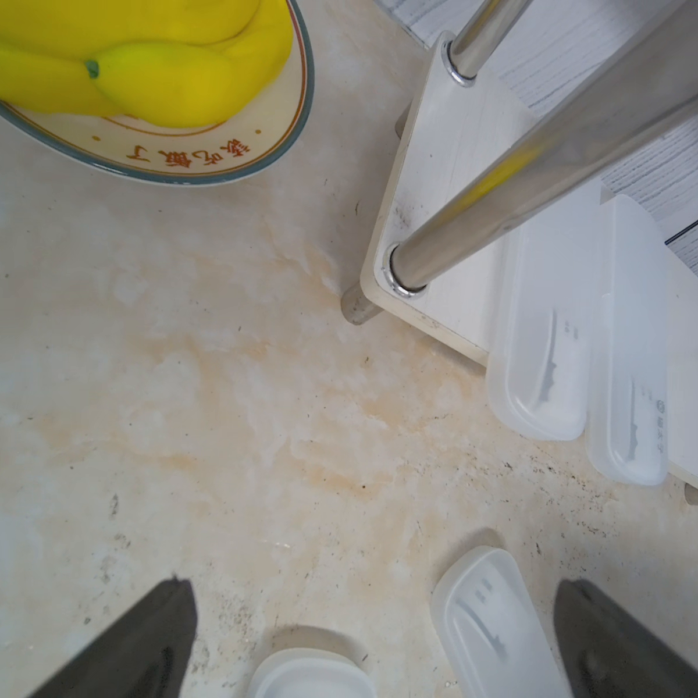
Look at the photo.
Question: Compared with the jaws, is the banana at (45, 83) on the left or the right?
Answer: Left

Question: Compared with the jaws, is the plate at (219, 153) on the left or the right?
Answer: Left

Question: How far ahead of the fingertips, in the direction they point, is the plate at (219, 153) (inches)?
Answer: About 7.7 in

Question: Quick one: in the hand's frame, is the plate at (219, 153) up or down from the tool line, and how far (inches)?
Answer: Up 3.6 in

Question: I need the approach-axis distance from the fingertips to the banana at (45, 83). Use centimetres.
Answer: About 13.7 cm

